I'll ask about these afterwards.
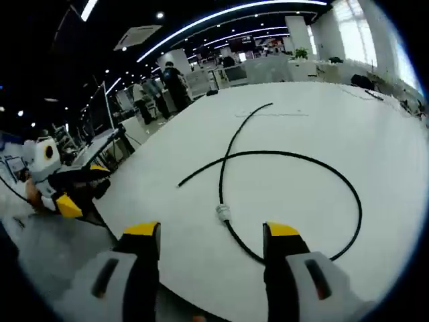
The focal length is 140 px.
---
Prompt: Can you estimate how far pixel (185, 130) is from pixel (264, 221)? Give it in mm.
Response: 364

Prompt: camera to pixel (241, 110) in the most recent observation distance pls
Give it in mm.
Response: 447

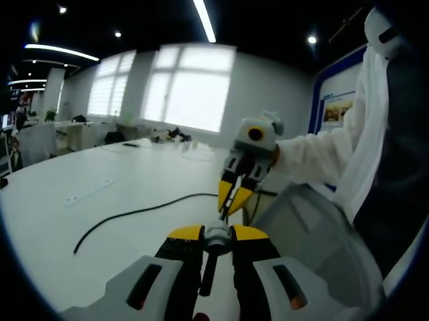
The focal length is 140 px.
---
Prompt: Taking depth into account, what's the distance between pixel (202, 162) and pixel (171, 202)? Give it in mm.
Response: 634

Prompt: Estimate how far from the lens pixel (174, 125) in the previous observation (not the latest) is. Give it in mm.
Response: 498

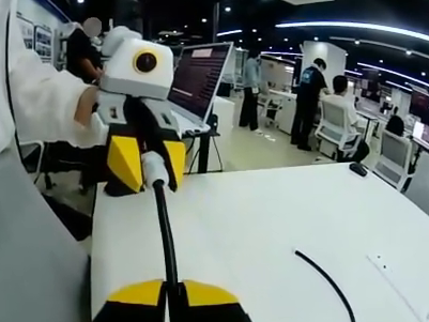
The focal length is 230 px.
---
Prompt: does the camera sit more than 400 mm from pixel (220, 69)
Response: Yes.

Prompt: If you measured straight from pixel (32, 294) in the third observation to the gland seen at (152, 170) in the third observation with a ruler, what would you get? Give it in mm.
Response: 226

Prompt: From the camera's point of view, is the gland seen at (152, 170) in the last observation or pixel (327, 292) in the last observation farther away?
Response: pixel (327, 292) in the last observation

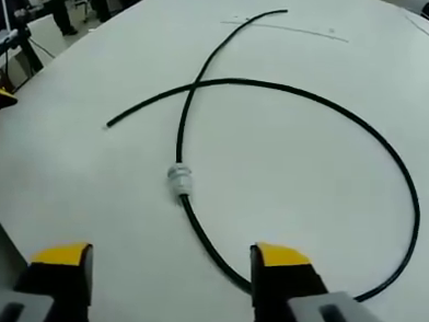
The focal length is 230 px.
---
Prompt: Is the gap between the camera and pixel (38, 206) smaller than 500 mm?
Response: Yes.

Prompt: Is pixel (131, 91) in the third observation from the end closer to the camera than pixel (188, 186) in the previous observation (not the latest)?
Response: No.

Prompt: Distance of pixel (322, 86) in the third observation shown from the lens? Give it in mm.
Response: 3082

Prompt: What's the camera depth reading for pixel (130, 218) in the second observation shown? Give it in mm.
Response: 355

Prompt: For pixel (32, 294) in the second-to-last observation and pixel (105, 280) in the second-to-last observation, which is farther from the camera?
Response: pixel (105, 280) in the second-to-last observation

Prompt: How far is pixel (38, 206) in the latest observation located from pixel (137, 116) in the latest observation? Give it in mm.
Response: 179

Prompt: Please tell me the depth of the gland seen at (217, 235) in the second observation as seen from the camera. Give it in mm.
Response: 91

